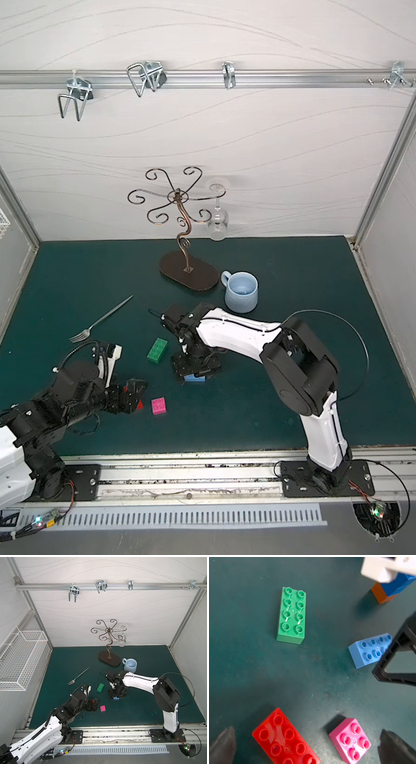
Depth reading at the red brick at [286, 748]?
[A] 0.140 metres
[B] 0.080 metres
A

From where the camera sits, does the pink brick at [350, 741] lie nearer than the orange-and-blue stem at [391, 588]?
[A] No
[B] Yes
B

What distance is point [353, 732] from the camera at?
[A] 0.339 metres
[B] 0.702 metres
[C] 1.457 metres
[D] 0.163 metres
D

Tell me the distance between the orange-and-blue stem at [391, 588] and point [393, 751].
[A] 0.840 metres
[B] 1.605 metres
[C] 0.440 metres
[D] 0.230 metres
D

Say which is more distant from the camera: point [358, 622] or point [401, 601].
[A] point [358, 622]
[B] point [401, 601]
B

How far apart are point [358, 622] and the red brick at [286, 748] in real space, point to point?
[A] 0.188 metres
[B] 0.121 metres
A

